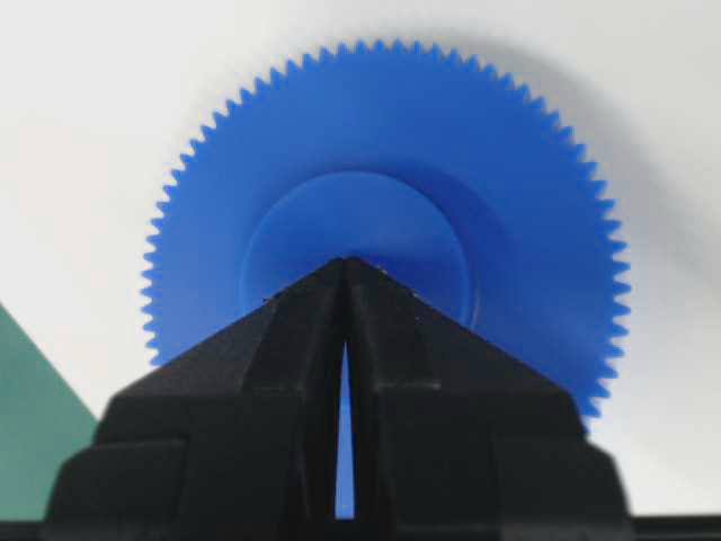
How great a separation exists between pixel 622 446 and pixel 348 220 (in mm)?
83

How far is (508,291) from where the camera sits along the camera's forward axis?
0.543 ft

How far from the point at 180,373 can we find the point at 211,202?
8.6 cm

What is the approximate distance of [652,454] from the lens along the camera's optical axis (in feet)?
0.56

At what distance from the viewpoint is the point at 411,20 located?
169 mm

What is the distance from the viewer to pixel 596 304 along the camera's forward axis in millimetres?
164

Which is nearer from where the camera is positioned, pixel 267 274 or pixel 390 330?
pixel 390 330

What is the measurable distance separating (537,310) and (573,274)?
0.01m

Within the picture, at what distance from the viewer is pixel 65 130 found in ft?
0.64

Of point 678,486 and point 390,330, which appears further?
point 678,486

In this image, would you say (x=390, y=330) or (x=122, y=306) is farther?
(x=122, y=306)

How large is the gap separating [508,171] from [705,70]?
1.82 inches

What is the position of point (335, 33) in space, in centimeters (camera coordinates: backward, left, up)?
(-17.3, 0.5, 5.9)

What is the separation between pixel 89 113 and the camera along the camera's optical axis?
0.627 ft

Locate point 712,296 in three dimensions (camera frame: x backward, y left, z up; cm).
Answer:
(-16.2, -7.9, -0.4)

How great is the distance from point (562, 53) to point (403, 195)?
4.7 cm

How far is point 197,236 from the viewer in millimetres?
172

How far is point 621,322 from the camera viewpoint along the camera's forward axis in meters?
0.17

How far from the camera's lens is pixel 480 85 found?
161mm

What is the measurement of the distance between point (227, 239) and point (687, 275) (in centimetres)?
10.4

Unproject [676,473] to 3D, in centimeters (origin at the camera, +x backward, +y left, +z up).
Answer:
(-16.9, -7.4, -4.5)
